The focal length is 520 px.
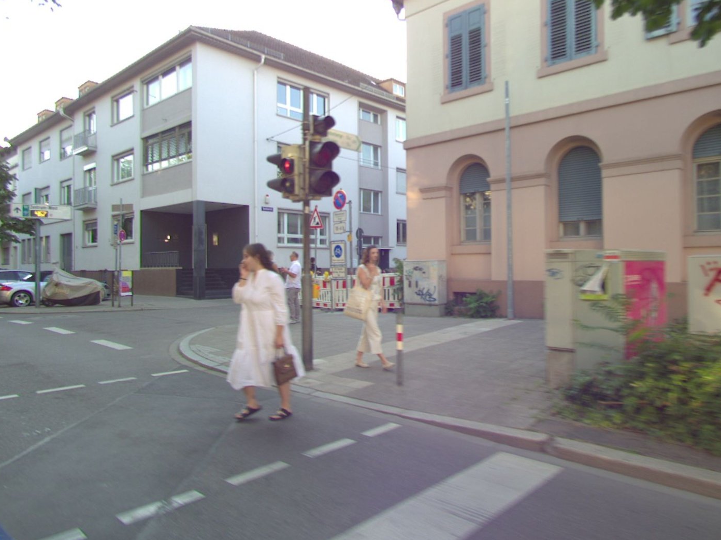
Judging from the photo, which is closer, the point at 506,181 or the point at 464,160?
the point at 506,181

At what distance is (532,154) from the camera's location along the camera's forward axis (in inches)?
451

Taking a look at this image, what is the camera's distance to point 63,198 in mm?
33712

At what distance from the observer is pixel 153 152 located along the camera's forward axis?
81.6 feet

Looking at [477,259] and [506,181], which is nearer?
[506,181]

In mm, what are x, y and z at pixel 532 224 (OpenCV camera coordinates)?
(3887, -1003, 11440)

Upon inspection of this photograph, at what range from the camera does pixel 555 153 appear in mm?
11120

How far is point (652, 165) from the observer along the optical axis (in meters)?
9.69

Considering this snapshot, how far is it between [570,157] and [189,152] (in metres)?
16.8

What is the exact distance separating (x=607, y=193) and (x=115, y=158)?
25172 millimetres

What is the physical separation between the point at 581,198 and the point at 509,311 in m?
2.92

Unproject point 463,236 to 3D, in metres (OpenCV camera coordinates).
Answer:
(2.70, -0.86, 13.32)

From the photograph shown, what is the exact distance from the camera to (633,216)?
9.96m

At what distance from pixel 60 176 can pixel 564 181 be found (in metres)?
32.8

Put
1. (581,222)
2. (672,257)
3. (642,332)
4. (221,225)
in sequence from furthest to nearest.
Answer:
1. (221,225)
2. (581,222)
3. (672,257)
4. (642,332)

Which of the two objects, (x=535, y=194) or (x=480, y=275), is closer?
(x=535, y=194)

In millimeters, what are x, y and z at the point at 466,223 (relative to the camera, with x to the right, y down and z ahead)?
(2763, -1175, 13235)

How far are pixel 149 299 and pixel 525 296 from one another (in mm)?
18739

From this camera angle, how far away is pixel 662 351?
4327 mm

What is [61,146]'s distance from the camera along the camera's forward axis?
1330 inches

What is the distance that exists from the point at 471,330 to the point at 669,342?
711cm

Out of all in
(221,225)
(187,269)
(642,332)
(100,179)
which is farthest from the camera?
(100,179)

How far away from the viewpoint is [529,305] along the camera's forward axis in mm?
11484
